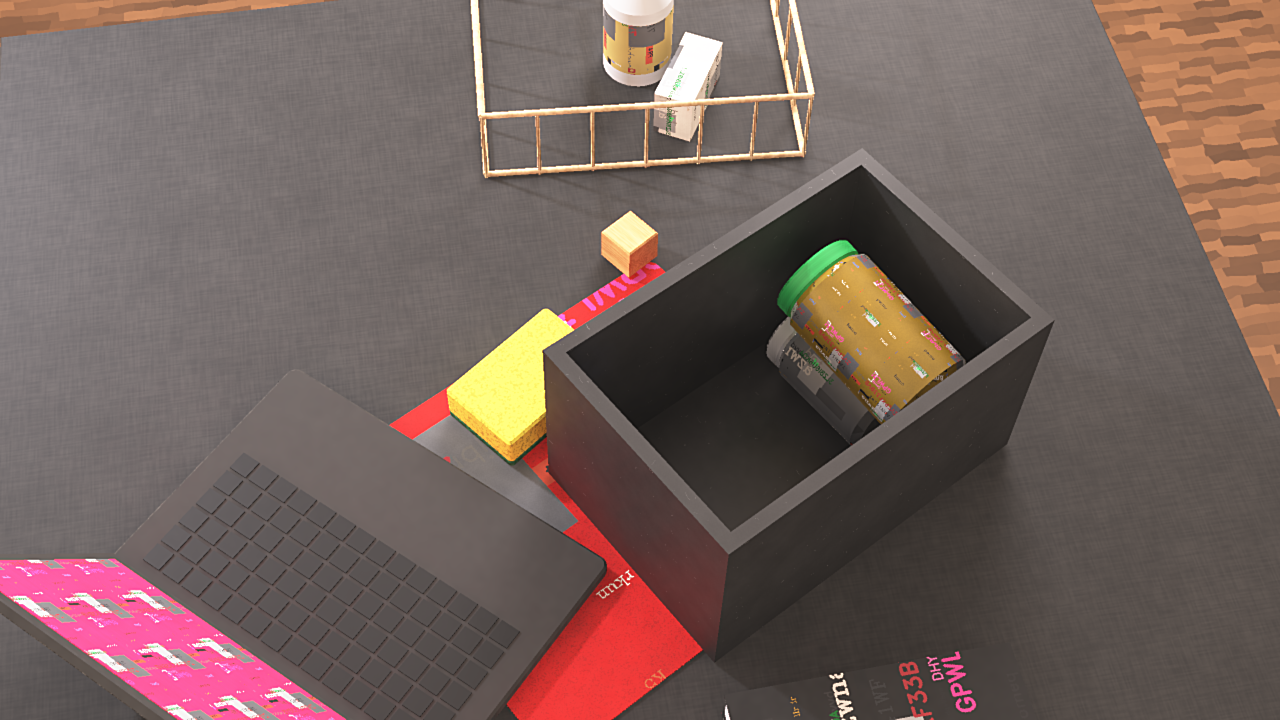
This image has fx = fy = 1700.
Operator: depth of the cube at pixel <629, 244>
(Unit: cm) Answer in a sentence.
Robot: It's 140 centimetres away.
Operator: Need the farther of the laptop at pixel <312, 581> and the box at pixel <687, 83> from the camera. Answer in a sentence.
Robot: The box is further away.
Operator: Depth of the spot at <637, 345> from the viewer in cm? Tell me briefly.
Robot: 123 centimetres.
